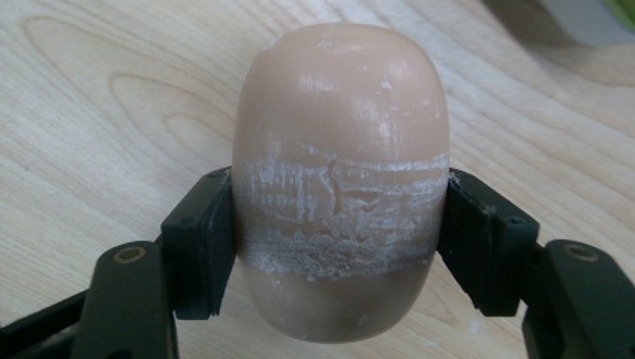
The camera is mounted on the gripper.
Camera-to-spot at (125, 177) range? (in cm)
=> 12.2cm.
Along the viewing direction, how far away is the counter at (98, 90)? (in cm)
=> 11.3cm.
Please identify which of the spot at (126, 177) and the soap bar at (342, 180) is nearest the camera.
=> The soap bar at (342, 180).
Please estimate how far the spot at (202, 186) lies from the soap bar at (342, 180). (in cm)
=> 3.7cm.
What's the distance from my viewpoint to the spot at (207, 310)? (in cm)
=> 7.1cm.
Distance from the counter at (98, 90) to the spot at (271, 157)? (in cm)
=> 8.1cm.
